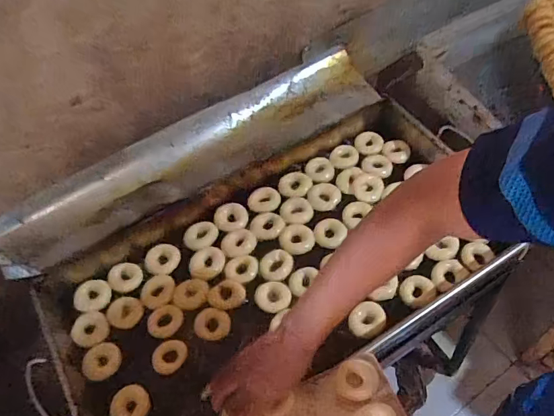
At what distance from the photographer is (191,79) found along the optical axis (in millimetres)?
957

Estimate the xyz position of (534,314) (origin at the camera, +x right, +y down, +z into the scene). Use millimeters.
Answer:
(898, 367, 1410)

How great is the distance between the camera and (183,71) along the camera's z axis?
0.938m

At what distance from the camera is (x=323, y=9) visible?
3.583 ft

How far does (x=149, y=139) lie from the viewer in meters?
0.970

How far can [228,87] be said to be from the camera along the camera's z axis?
1003mm

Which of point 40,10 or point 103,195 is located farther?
point 103,195

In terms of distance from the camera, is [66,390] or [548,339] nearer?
[66,390]

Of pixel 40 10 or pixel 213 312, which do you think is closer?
pixel 40 10

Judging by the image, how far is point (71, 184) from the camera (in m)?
0.922

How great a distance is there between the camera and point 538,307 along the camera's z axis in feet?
4.588

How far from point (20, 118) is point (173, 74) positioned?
0.913 feet

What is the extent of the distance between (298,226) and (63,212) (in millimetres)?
461

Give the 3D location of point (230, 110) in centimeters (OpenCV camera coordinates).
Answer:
(-9.4, -20.8, 101.9)

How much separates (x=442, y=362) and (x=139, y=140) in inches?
47.45

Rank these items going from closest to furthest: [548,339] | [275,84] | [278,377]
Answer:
[278,377]
[275,84]
[548,339]

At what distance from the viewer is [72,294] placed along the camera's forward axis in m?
0.907

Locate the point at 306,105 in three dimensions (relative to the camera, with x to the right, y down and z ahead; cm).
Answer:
(7.5, -23.3, 106.3)

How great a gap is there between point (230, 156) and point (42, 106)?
0.353 m

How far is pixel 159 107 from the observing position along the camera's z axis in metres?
0.953

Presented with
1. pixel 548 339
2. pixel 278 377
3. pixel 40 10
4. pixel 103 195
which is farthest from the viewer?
pixel 548 339

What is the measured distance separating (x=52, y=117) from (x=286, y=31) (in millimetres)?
489

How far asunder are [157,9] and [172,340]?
582mm
